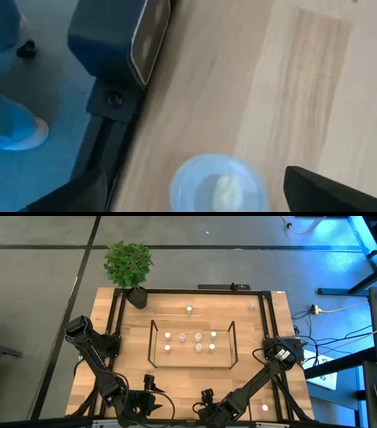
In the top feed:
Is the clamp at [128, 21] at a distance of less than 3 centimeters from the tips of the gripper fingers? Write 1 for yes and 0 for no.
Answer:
0
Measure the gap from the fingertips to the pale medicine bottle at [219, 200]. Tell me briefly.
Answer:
1.3 centimeters from the fingertips.
